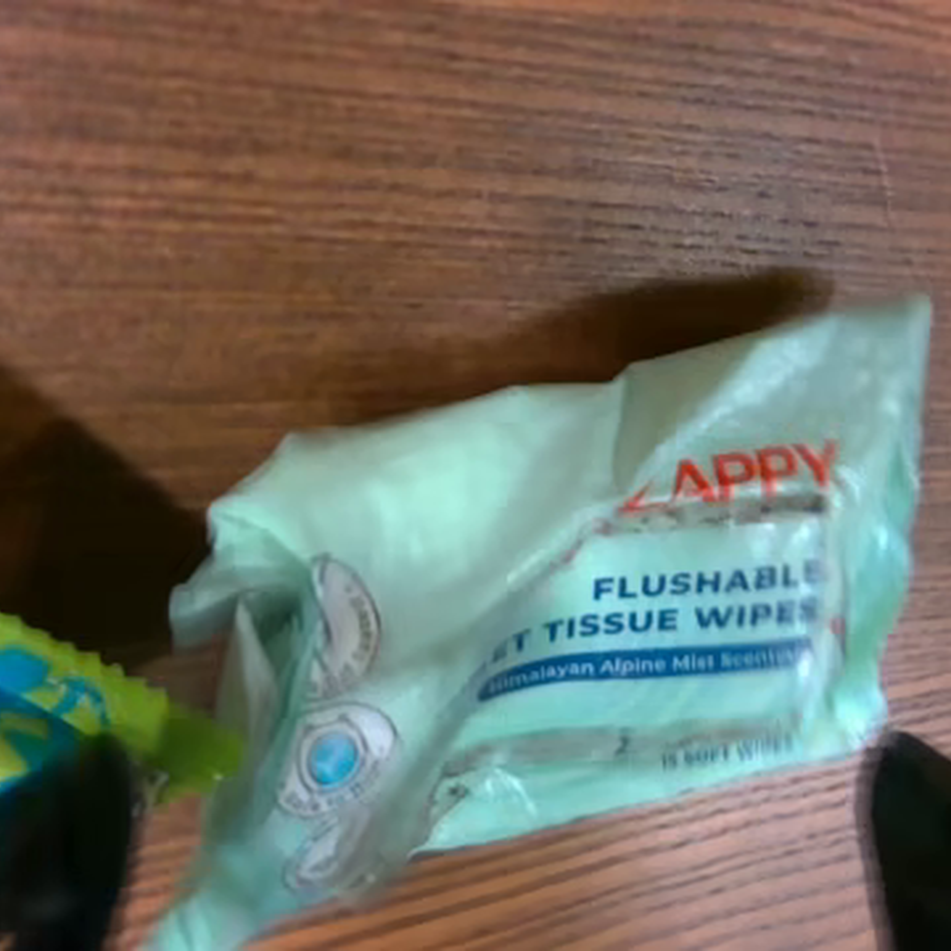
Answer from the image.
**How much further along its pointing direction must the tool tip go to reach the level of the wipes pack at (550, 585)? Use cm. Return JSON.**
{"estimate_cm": 2.2}

